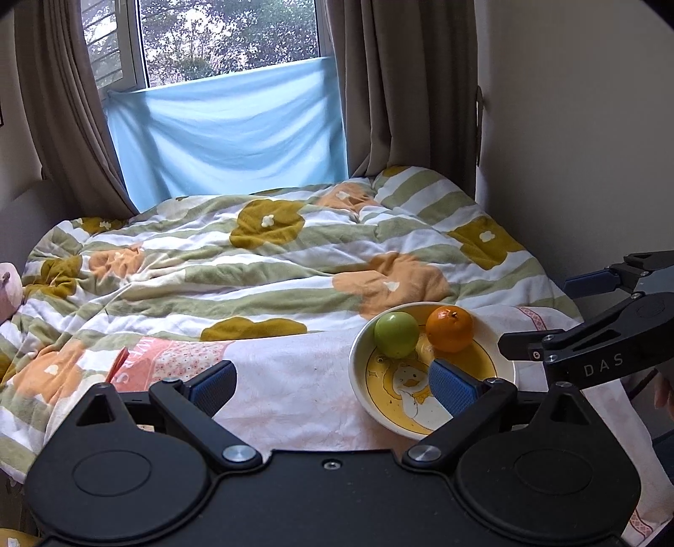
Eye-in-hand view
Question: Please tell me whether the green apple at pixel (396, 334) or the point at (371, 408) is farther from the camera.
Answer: My answer is the green apple at pixel (396, 334).

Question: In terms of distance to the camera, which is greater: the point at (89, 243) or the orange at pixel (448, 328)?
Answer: the point at (89, 243)

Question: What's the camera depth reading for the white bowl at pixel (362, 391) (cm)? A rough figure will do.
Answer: About 32 centimetres.

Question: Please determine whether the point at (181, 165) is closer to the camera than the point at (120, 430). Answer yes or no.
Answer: No

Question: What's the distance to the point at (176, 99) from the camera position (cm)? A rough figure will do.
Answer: That's 114 centimetres.

